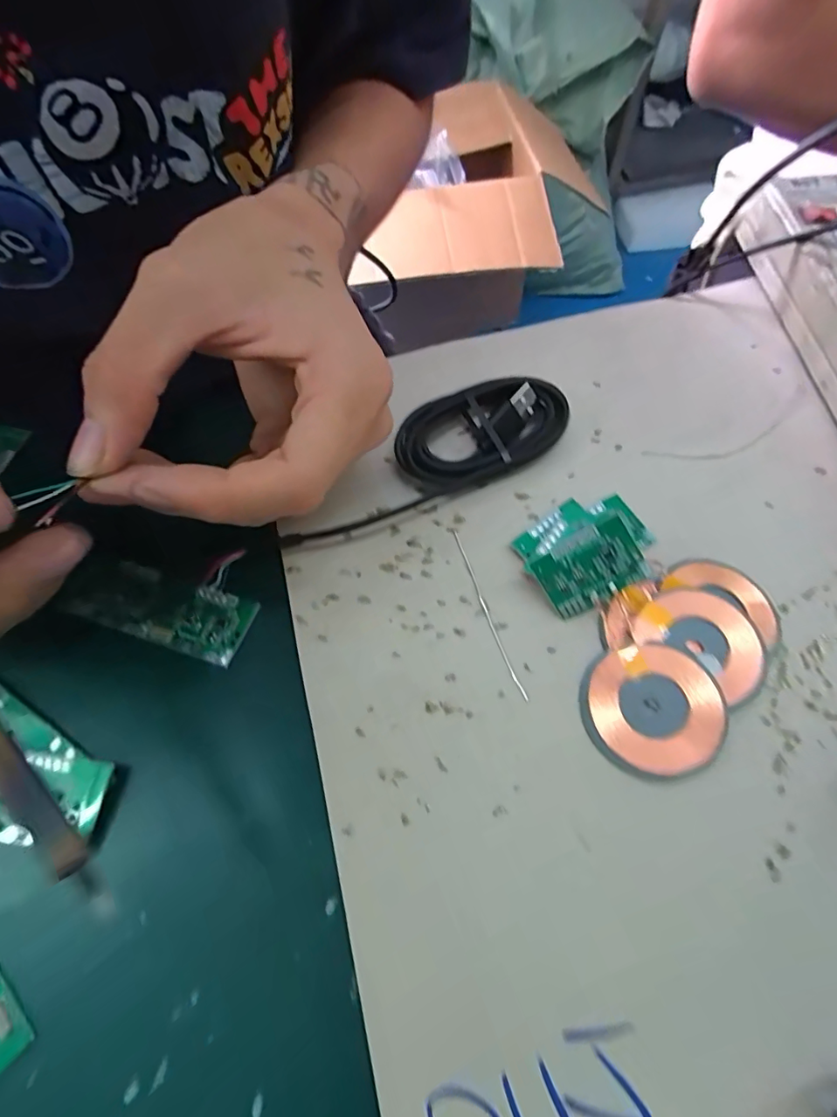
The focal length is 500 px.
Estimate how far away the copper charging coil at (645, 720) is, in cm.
15.6
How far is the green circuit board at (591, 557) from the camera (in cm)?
17.1
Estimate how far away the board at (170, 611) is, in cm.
18.5
